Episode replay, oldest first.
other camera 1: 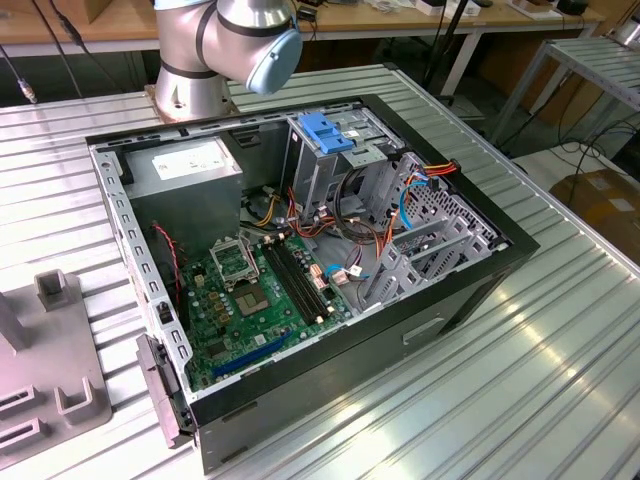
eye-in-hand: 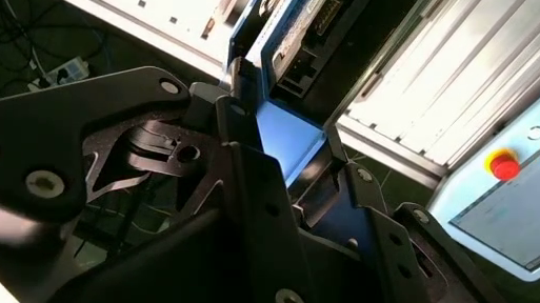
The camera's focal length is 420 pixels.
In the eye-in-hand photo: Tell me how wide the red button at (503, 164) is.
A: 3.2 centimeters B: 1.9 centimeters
A
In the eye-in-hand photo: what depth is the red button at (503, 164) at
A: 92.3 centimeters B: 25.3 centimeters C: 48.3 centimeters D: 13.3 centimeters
C
